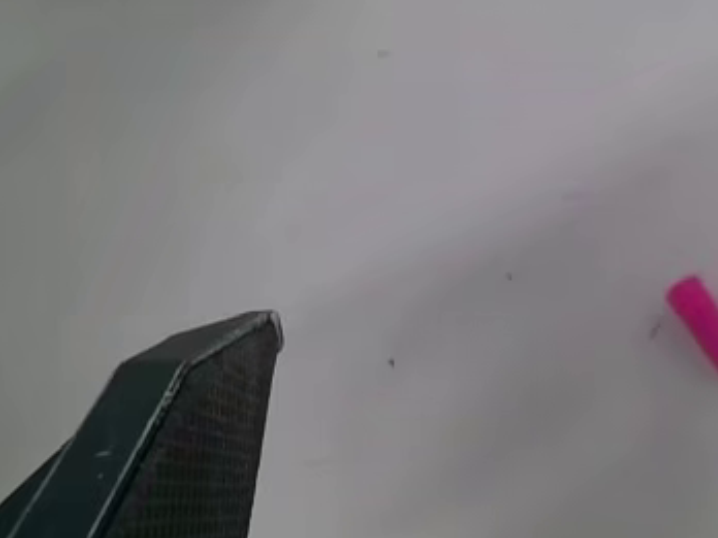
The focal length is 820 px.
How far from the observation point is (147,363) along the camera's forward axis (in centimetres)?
7.8

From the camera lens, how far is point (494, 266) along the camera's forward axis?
0.859 ft

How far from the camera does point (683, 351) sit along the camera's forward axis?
0.235 metres

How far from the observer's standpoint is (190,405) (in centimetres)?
7.5

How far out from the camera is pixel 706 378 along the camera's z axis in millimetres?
227
